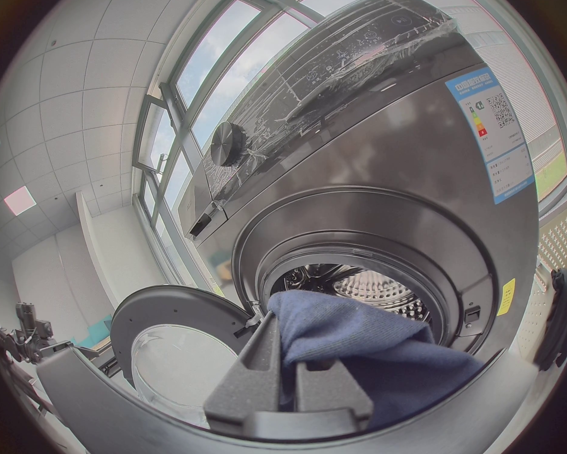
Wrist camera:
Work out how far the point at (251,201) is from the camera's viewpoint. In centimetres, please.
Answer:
Approximately 20.5 cm.
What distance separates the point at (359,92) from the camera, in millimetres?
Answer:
97 mm, roughly.
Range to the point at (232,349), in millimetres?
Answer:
289 mm or so.
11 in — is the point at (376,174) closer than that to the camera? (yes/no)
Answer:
yes
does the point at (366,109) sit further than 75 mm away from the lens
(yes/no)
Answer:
yes
